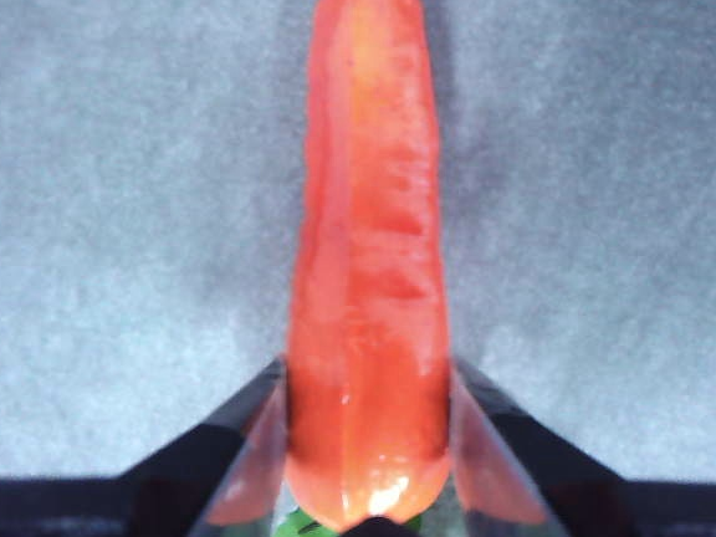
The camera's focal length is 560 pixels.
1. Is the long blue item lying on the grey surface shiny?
It's shiny in places, but it's reddish-orange, not blue.
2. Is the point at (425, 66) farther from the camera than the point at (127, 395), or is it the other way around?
the point at (127, 395)
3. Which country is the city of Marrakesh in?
Marrakesh is in Morocco.
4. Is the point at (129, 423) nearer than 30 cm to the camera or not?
yes
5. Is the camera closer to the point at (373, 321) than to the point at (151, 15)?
yes
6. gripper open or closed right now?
Looks closed on the object
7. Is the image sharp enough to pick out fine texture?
Not really, the image is soft and grainy, with the bottom area noticeably blurry.
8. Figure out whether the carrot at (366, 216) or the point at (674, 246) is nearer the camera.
the carrot at (366, 216)
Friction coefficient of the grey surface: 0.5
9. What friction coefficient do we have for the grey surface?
The grey surface's friction coefficient is 0.5.
